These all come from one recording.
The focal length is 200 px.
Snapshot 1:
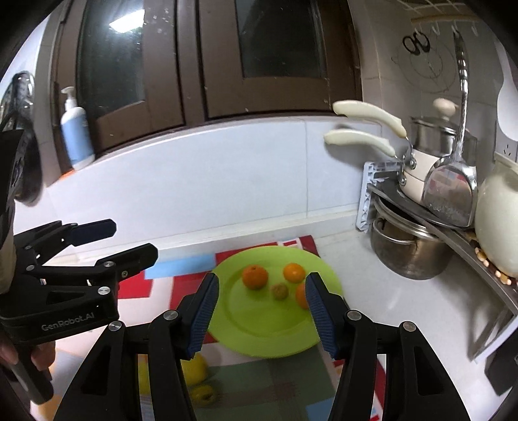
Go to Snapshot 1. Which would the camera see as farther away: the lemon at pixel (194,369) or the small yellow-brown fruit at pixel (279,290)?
small yellow-brown fruit

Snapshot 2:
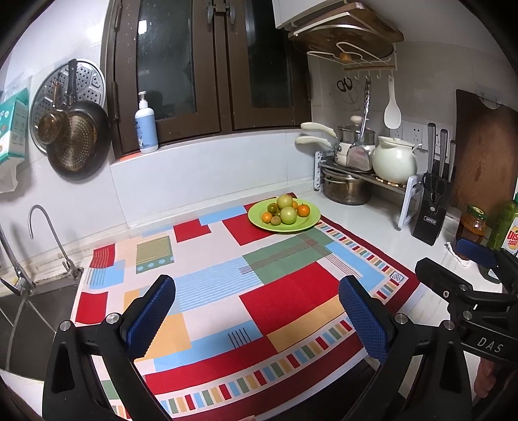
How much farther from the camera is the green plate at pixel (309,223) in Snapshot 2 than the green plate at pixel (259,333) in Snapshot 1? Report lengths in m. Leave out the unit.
0.299

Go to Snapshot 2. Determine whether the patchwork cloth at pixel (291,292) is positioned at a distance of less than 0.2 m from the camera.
No

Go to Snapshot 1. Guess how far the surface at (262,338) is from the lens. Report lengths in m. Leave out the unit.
0.234

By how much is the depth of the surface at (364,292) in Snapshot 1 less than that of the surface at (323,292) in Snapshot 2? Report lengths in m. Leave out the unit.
0.060

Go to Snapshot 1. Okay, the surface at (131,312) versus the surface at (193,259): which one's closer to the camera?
surface at (131,312)

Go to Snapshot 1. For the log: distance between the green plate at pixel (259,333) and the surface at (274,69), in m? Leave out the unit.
0.468

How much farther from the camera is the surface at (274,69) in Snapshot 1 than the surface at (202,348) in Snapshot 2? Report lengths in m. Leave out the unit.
0.057

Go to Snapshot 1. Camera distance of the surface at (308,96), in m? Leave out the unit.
0.352

